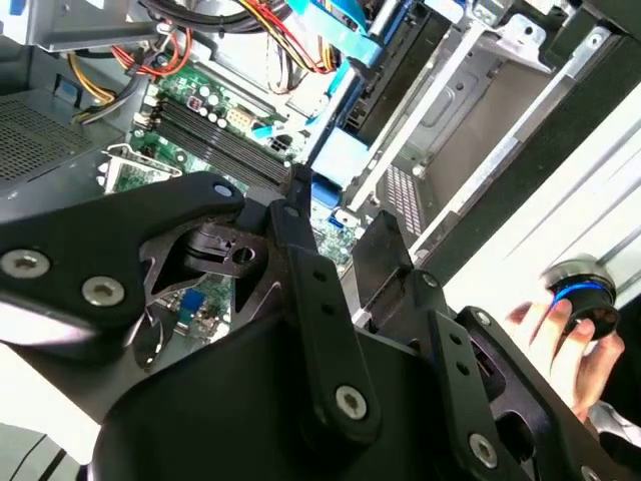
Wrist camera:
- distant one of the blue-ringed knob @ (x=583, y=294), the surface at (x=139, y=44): the blue-ringed knob @ (x=583, y=294)
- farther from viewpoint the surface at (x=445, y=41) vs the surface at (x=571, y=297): the surface at (x=571, y=297)
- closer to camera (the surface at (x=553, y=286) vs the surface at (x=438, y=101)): the surface at (x=438, y=101)
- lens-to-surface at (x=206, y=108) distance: 351 millimeters
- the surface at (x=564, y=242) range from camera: 388 millimeters
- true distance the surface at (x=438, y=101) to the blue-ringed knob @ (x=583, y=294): 227 millimeters
